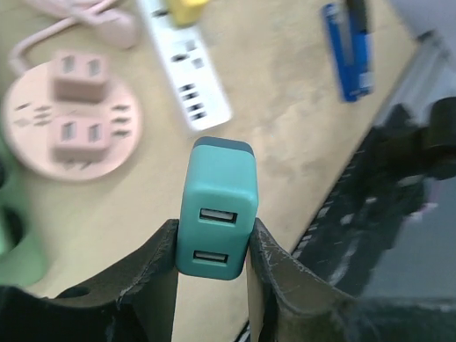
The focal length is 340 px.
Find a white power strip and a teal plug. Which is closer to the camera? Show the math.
White power strip: pixel (185, 69), depth ≈ 35.0 cm
Teal plug: pixel (216, 218), depth ≈ 11.7 cm
Comparison: 11.7 < 35.0
Closer: teal plug
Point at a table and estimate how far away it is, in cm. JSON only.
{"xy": [300, 130], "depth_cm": 45.0}
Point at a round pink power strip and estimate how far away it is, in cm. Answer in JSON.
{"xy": [32, 134], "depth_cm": 27.5}
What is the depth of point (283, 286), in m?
0.077
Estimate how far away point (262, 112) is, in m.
0.425
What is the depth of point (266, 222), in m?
0.401
